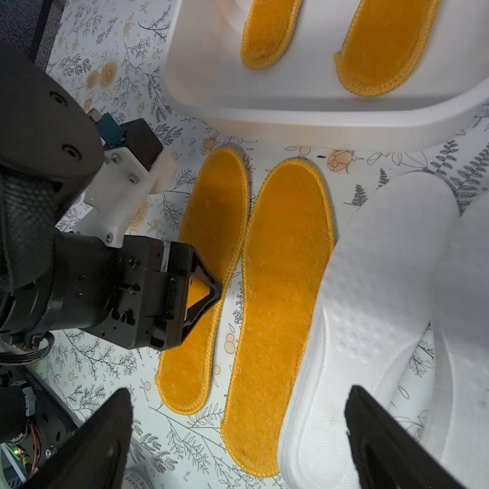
Question: The inner orange insole seen at [286, 274]: nearer than 0.06 m to the end effector's fingertips? Write 1 for yes and 0 for no.
Answer: 0

